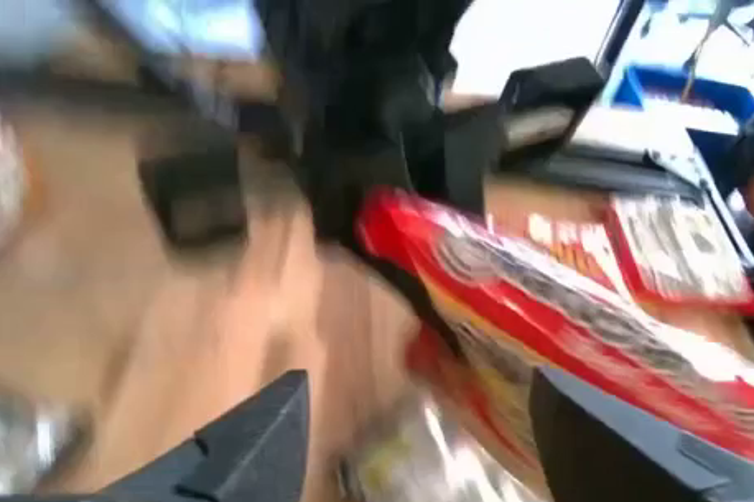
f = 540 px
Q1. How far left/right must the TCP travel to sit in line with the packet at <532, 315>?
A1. 1.1 in to the right

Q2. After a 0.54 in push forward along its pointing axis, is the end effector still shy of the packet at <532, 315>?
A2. yes

